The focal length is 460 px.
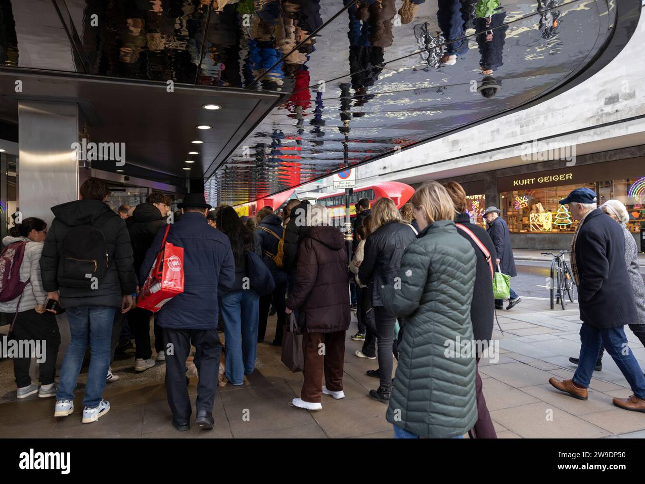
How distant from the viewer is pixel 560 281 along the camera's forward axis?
9.09 m

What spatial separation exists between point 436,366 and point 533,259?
66.9 feet

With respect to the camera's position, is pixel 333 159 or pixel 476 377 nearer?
pixel 476 377

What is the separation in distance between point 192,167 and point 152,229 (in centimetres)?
692

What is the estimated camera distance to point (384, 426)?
12.7 feet

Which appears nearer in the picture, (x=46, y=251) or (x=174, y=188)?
(x=46, y=251)

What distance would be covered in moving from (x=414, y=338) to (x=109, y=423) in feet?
9.70

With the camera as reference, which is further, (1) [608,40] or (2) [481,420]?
(1) [608,40]

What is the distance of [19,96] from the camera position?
17.4 feet

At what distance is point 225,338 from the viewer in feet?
15.7

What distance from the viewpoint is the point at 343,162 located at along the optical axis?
485 inches

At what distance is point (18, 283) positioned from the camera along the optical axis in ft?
14.3

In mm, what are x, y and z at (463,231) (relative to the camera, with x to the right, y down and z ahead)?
(921, -66, 2986)

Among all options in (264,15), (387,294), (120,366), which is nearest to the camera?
(387,294)

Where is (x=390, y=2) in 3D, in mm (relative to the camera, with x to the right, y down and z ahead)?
(562, -1961, 3756)

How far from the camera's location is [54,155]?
5437 millimetres

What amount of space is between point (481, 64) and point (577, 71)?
1288 millimetres

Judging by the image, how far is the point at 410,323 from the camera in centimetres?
262

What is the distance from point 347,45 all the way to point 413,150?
2606 cm

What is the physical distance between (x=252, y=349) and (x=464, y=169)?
25073 millimetres

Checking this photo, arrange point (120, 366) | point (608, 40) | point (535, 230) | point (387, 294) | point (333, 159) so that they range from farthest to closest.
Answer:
point (535, 230) → point (333, 159) → point (120, 366) → point (608, 40) → point (387, 294)

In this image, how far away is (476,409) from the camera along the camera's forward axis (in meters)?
2.74
